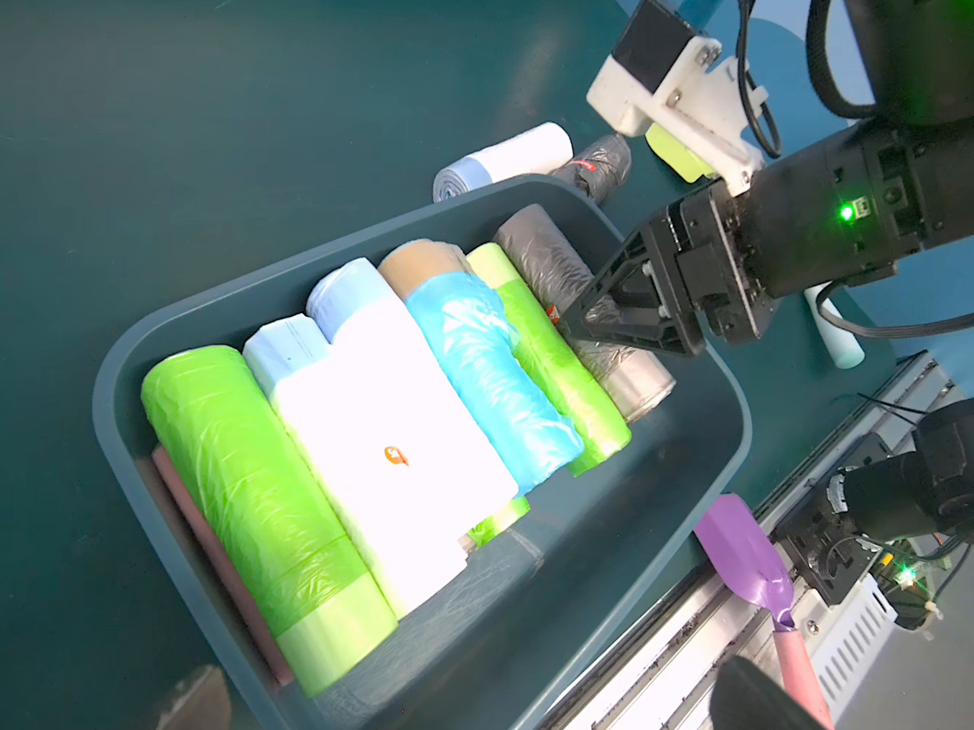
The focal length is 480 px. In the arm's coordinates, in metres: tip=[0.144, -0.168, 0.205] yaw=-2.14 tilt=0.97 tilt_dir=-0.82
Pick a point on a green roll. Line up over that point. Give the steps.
Green roll: at (246, 476)
Spot straight below the gripper: (367, 664)
Gap right in the image ≈ -0.055 m
Gap up in the image ≈ 0.065 m
Image right, in the arm's axes = (cos(yaw), sin(yaw)) = (cos(-2.14), sin(-2.14)) = (-0.539, -0.842)
Image up, in the arm's axes = (-sin(yaw), cos(yaw)) = (0.842, -0.539)
Move = gap right · image right + gap up · image up = -0.055 · (-0.539, -0.842) + 0.065 · (0.842, -0.539) = (0.084, 0.011) m
Target = tip + move = (0.144, -0.168) + (0.084, 0.011) = (0.228, -0.157) m
Length of the move = √(0.084² + 0.011²) = 0.085 m
Lined up before moving (within 0.02 m)? 0.085 ≥ 0.02, so no
